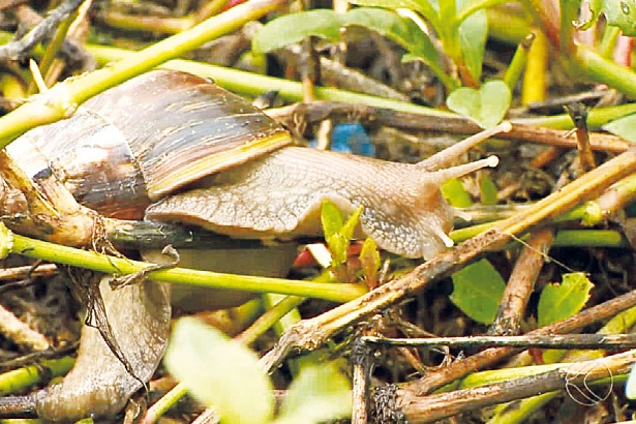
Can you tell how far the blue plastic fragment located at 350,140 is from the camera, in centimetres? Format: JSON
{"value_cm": 38.2}
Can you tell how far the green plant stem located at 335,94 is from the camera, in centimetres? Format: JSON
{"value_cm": 38.1}
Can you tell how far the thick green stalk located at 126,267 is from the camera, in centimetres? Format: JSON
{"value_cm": 29.4}
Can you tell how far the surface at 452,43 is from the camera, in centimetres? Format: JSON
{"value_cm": 34.2}
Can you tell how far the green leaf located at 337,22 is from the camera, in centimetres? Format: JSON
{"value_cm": 34.7}
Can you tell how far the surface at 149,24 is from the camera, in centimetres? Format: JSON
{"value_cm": 43.6}
